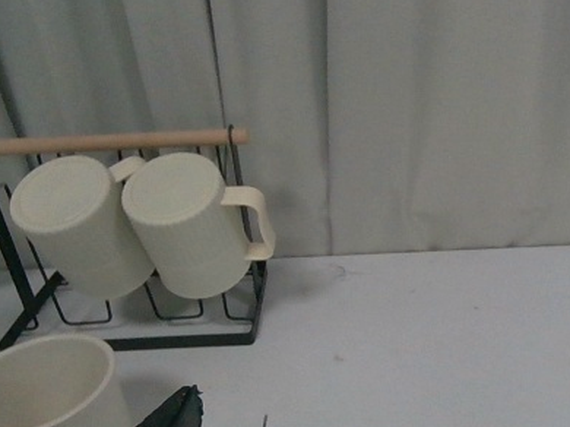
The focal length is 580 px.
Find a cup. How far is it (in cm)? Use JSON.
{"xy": [180, 206], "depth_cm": 42.8}
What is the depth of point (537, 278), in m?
0.611
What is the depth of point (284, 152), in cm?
57.5
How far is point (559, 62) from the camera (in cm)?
53.0
